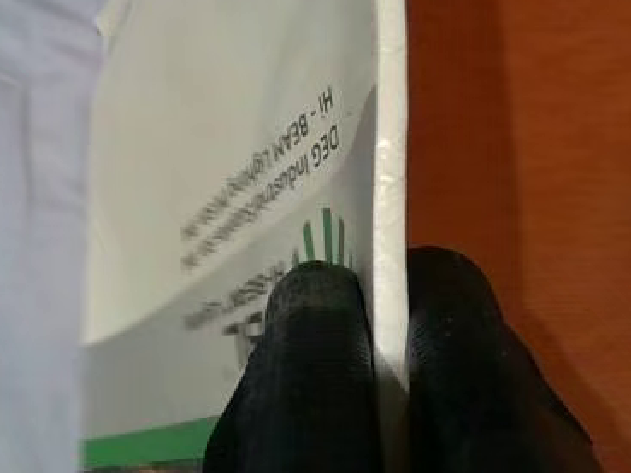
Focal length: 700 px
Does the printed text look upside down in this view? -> Yes, it does.
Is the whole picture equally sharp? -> No, some of the printing is fairly readable, but the lettering further to the left is blurred.
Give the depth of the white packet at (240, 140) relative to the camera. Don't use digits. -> six inches
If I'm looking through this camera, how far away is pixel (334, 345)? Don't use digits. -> three inches
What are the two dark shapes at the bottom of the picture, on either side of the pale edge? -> They look like the black fingers of the gripper.
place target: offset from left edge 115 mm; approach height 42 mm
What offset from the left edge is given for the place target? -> The offset from the left edge is given as 115 mm.
